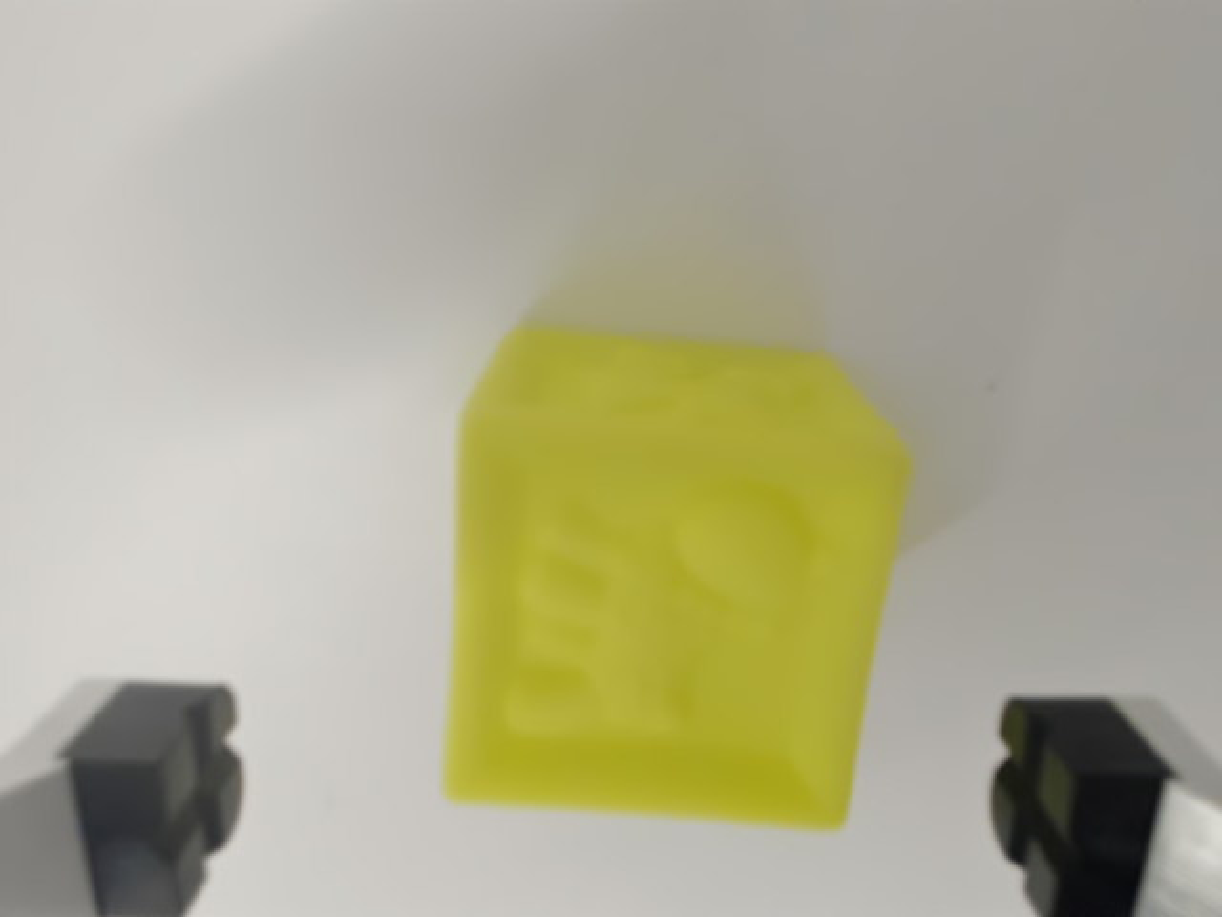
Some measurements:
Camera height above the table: 16.1 centimetres
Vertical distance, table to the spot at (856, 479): 5.3 centimetres
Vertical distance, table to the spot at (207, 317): 0.0 centimetres
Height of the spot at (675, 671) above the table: 5.3 centimetres
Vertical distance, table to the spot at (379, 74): 0.0 centimetres
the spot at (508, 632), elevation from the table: 5.4 centimetres
